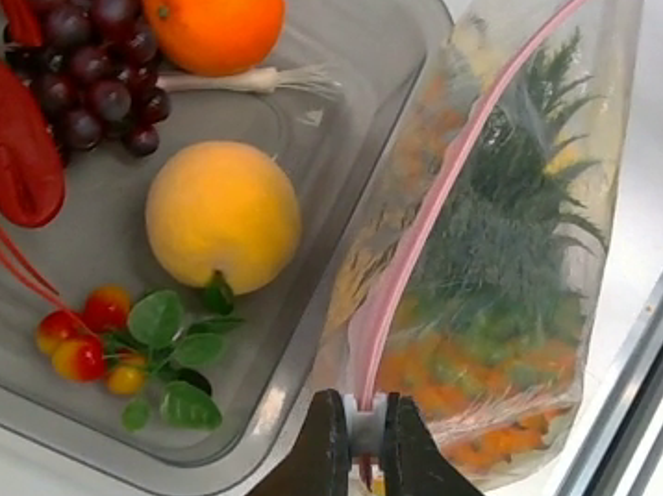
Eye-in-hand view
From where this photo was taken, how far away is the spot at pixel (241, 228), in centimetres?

Approx. 36.3 centimetres

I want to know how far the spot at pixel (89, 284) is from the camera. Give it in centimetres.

Approx. 40.2 centimetres

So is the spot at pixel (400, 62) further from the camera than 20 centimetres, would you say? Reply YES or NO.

YES

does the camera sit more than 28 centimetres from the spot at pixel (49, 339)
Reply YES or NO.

YES

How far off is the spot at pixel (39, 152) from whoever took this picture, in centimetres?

Approx. 34.7 centimetres

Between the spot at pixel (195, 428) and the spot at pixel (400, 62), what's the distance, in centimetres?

Approx. 24.0 centimetres

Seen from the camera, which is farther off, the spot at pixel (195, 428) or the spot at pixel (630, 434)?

The spot at pixel (630, 434)

